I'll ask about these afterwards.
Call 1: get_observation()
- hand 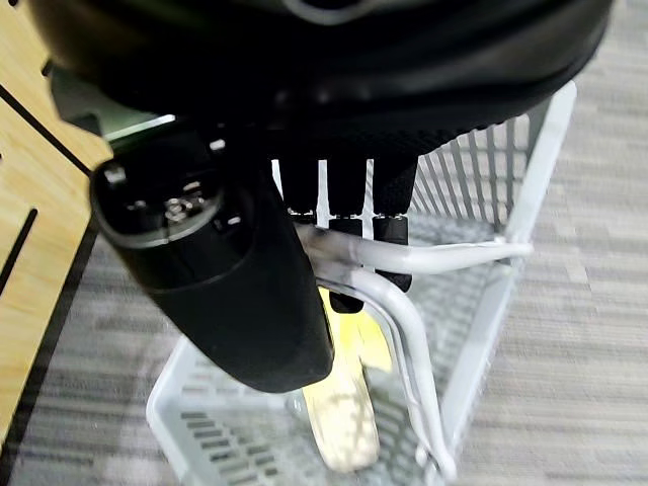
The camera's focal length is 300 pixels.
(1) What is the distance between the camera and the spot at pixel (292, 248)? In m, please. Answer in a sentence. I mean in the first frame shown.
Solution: The depth is 0.062 m.
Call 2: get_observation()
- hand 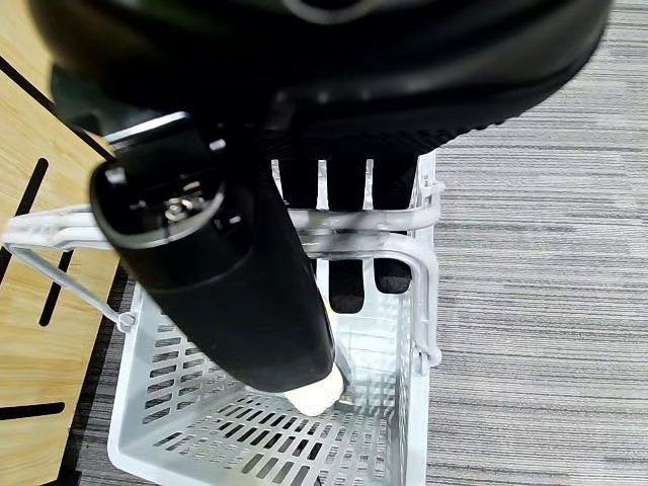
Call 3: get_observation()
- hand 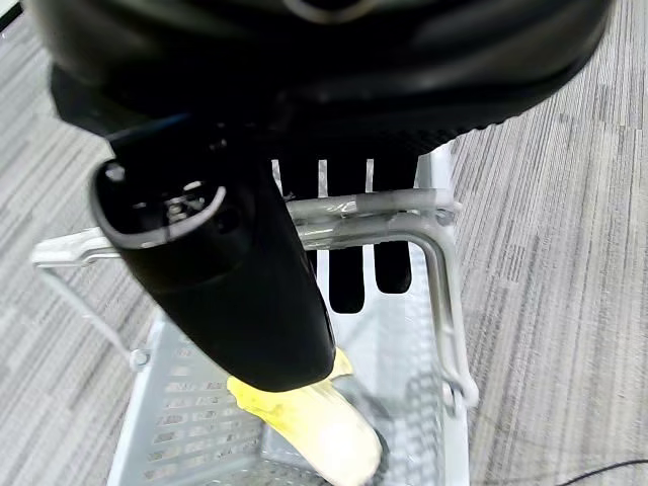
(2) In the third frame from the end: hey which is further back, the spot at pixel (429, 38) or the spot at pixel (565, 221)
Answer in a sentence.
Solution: I think the spot at pixel (565, 221).
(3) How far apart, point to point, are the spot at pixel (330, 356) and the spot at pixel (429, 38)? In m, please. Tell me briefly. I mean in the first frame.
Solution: Straight line: 0.075 m.
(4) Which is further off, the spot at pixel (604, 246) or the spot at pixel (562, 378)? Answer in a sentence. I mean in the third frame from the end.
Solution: It's the spot at pixel (604, 246).
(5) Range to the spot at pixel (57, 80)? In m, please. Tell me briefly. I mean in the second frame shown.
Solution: 0.049 m, roughly.
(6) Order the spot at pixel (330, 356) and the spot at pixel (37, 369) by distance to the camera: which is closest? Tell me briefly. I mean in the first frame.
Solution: the spot at pixel (330, 356)
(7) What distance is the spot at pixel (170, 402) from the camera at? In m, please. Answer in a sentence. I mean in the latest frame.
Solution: I'd estimate 0.289 m.
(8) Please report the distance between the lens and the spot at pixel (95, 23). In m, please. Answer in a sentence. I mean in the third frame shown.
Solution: Its depth is about 0.038 m.
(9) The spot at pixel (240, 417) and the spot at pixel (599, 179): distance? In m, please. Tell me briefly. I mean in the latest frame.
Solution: Roughly 0.876 m.
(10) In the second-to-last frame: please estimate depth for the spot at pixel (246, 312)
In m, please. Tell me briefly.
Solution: About 0.063 m from the camera.
